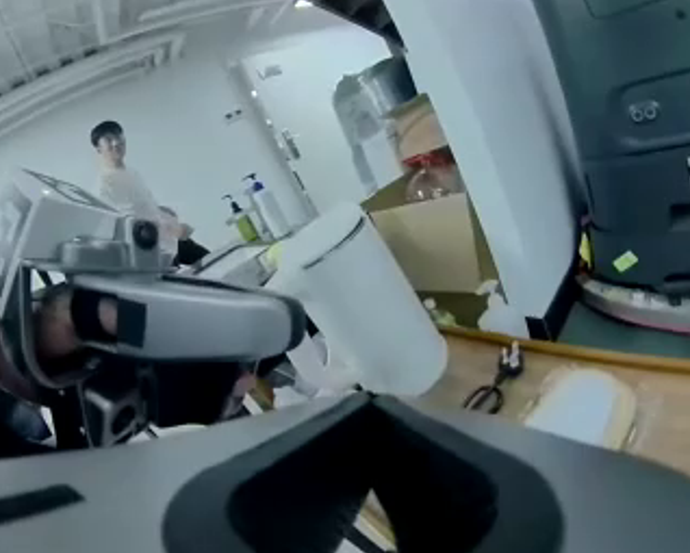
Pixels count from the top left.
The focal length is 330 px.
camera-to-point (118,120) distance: 2.46 meters
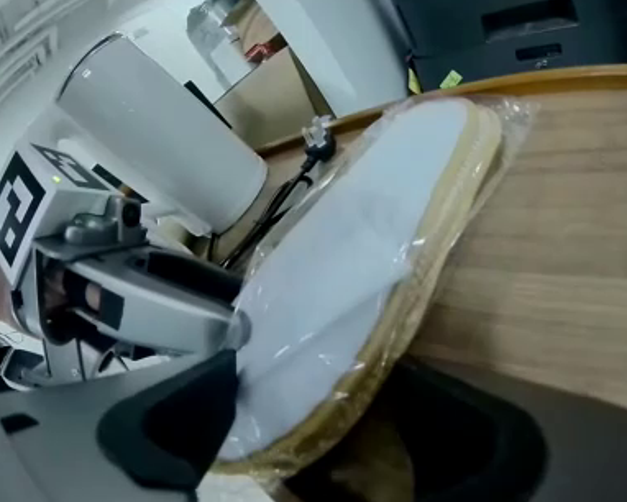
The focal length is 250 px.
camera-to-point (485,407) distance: 0.05 meters
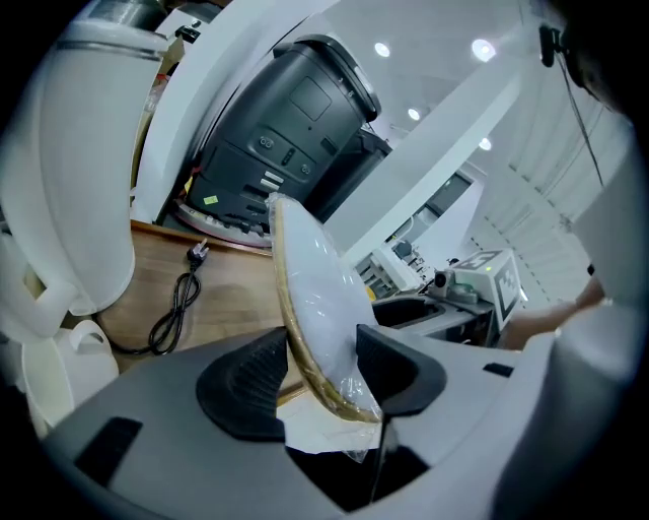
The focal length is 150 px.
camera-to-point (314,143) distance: 0.60 meters
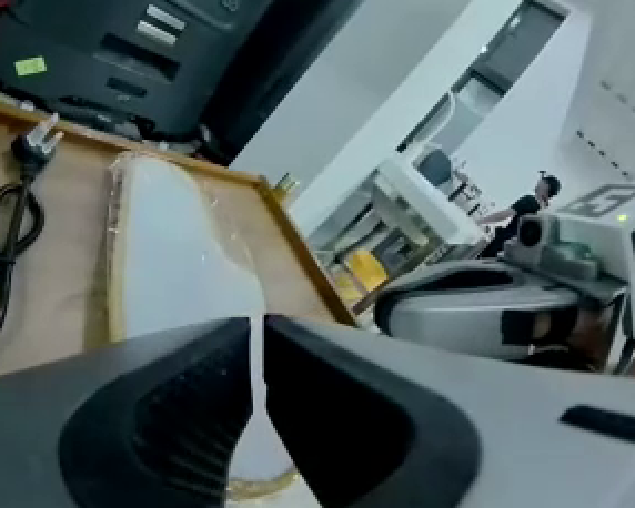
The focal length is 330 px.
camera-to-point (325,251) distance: 1.62 meters
